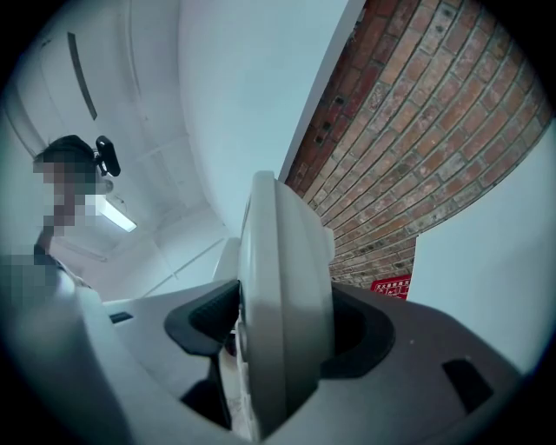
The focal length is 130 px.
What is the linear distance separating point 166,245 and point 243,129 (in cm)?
284.8

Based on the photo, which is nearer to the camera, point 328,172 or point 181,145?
point 328,172

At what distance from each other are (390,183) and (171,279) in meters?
3.242

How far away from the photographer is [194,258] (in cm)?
228.1

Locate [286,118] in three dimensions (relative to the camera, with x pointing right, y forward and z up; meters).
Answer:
(0.036, 0.453, 0.395)

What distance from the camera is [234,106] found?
1.947 ft

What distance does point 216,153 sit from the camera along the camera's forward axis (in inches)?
43.07

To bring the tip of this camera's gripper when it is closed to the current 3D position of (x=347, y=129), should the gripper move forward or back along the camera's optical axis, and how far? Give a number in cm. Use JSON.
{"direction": "forward", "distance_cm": 32.9}

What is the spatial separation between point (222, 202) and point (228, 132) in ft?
4.053

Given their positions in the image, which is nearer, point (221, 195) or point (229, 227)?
point (221, 195)

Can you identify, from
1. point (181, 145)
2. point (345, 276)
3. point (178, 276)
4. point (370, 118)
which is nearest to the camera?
point (370, 118)

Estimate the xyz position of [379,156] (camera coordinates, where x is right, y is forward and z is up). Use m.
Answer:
(0.392, 0.406, 0.234)

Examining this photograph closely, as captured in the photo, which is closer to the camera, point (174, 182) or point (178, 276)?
point (174, 182)

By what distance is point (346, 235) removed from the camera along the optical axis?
740mm

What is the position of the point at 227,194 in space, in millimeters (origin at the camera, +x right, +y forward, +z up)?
(-595, 1498, 277)

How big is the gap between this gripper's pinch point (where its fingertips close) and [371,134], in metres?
0.581

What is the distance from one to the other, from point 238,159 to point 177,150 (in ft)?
4.759

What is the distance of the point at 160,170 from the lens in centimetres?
153.6

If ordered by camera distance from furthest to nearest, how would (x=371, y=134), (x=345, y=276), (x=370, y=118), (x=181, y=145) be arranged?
(x=181, y=145) > (x=345, y=276) > (x=371, y=134) > (x=370, y=118)

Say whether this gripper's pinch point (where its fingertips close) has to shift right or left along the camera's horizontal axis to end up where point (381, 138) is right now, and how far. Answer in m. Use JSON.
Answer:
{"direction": "right", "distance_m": 0.389}

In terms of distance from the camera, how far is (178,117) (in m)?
1.186

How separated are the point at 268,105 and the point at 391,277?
3.661 feet

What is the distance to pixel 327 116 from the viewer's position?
1.488 ft

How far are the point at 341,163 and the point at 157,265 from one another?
3291mm

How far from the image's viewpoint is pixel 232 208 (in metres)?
1.637

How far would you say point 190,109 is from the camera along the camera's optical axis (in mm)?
1006

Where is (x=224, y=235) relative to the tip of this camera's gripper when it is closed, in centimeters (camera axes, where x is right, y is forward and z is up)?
(-110.4, 254.9, -31.8)
